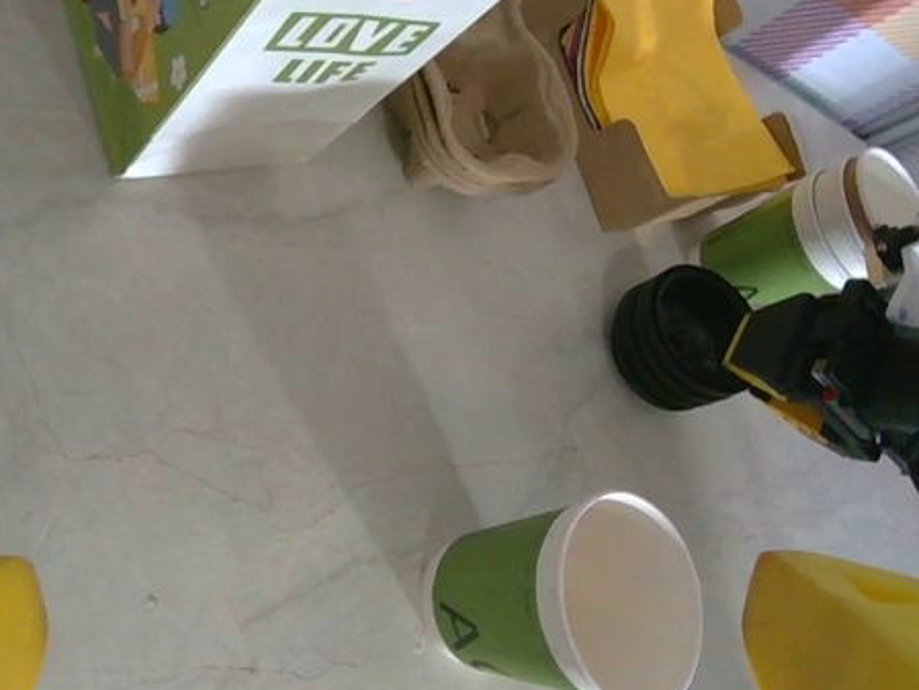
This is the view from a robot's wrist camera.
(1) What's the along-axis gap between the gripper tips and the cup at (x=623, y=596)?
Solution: 21 centimetres
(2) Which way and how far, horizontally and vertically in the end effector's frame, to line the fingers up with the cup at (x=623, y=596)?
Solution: 11 centimetres to the right; 22 centimetres down
